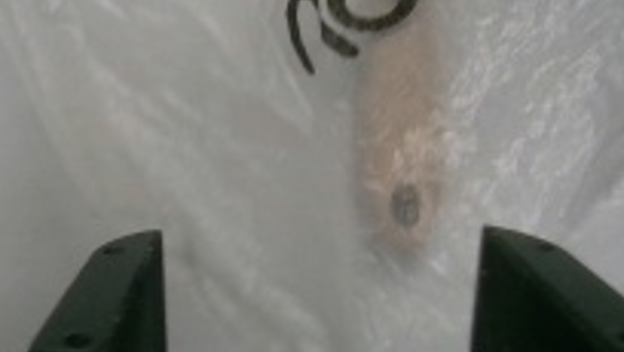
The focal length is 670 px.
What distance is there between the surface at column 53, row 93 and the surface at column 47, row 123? 1.2 cm
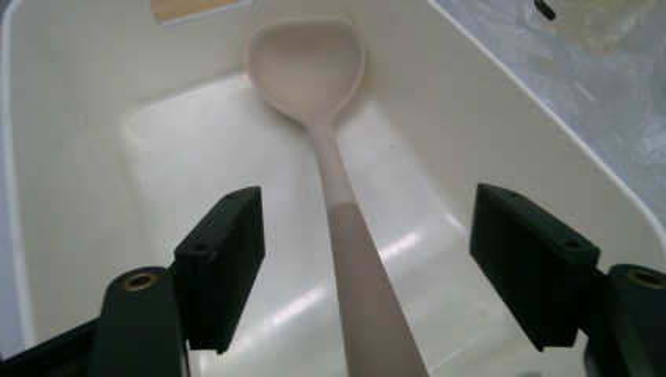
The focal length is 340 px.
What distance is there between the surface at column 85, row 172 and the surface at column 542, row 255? 19.3 cm
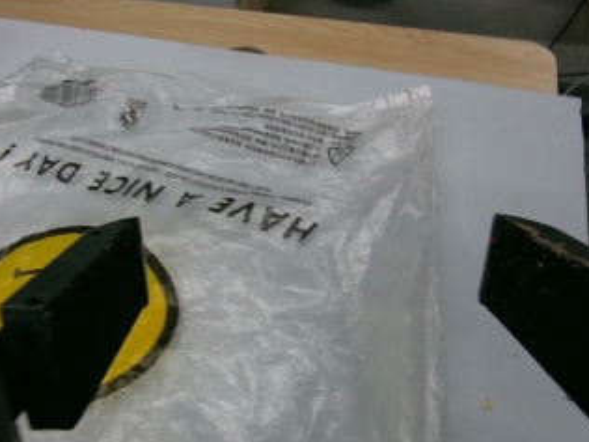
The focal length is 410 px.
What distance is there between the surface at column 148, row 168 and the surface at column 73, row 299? 20.3 cm
